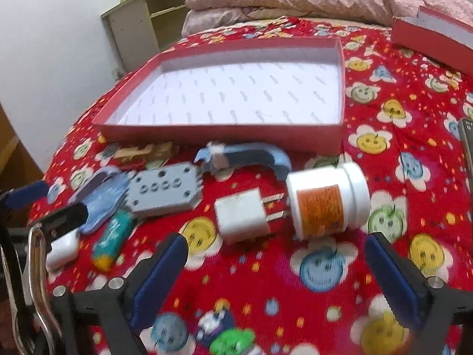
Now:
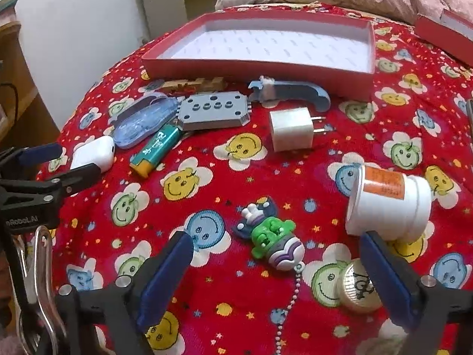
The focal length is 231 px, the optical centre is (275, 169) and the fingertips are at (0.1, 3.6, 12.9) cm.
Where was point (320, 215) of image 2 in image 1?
[284, 316]
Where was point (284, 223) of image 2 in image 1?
[242, 333]
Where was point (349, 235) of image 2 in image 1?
[317, 335]
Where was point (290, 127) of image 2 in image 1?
[238, 221]
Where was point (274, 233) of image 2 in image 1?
[231, 351]
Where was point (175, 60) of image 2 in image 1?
[122, 126]
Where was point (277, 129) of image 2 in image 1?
[223, 226]
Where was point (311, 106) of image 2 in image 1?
[269, 175]
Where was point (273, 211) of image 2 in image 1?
[230, 322]
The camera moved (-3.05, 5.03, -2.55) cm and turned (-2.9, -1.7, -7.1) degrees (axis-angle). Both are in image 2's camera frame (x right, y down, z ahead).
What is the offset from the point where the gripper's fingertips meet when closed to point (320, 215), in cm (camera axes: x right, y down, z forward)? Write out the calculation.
Same point in image 1: (284, 316)
Lens distortion: too large to triangulate
Depth ~ 14.3 cm
Right of the camera = (x - centre x) * depth / focal length = (320 - 275) * 14.3 / 231 = 2.8 cm
Down from the camera = (y - centre y) * depth / focal length = (215 - 169) * 14.3 / 231 = 2.8 cm
From the fingertips = (right, down, depth) - fingertips = (2.8, 2.8, 14.3) - (0.1, 3.6, 12.9) = (2.7, -0.8, 1.4) cm
Is that point where the fingertips would close? no
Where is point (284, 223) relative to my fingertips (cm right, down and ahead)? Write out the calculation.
Same point in image 1: (242, 333)
Lens distortion: too large to triangulate
Depth ~ 12.8 cm
Right of the camera = (x - centre x) * depth / focal length = (284 - 275) * 12.8 / 231 = 0.5 cm
Down from the camera = (y - centre y) * depth / focal length = (223 - 169) * 12.8 / 231 = 3.0 cm
From the fingertips = (right, down, depth) - fingertips = (0.5, 3.0, 12.8) - (0.1, 3.6, 12.9) = (0.4, -0.6, -0.1) cm
Is that point where the fingertips would close? yes
